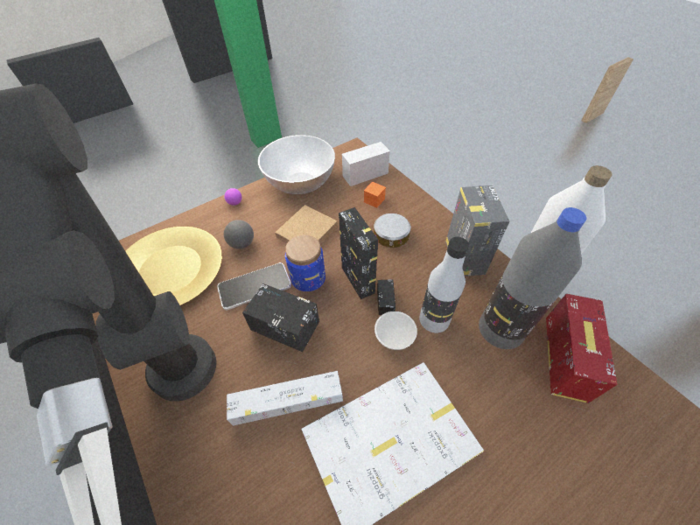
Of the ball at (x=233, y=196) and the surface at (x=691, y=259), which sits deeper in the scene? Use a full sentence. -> Between the ball at (x=233, y=196) and the surface at (x=691, y=259), the more distant from the lens is the surface at (x=691, y=259).
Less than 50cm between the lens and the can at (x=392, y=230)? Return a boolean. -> false
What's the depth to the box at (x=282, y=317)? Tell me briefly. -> The box at (x=282, y=317) lies at roughly 67.3cm from the camera.
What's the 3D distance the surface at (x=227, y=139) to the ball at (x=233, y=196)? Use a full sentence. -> A straight line from the surface at (x=227, y=139) to the ball at (x=233, y=196) would be 148.0cm long.
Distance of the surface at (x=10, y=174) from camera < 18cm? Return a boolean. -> false
